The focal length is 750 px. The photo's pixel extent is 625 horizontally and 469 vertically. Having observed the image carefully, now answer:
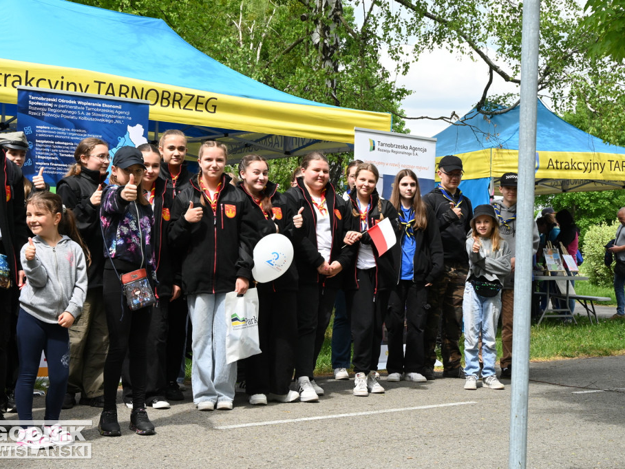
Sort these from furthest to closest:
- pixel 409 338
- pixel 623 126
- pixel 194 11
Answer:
pixel 194 11 > pixel 623 126 > pixel 409 338

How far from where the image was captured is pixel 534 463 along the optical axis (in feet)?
15.5

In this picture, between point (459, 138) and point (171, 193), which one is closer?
point (171, 193)

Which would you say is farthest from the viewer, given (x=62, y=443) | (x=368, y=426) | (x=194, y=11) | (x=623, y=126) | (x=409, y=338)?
(x=194, y=11)

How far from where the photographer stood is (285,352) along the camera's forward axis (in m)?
6.38

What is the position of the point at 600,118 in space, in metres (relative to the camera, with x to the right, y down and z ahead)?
(5.23, -2.11, 13.74)

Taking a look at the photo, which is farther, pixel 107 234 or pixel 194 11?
pixel 194 11

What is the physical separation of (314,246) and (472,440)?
219 cm

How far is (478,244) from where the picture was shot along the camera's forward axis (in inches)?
294

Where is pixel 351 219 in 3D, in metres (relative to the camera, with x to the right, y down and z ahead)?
(0.36, -0.14, 6.93)

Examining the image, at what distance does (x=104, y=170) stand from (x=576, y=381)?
5.14m

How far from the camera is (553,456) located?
4900 mm

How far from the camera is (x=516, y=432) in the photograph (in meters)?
3.28

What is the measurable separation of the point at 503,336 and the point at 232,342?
3.16 metres

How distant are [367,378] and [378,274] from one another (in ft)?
3.22

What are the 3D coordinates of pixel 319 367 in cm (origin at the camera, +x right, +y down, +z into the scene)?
(7, 144, 813)

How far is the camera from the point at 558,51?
585 inches

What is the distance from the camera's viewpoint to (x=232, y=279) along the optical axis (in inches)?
235

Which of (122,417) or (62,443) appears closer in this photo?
(62,443)

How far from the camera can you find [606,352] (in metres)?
9.77

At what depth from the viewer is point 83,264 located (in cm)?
491

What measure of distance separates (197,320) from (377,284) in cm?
184

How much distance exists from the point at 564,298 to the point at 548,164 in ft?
7.42
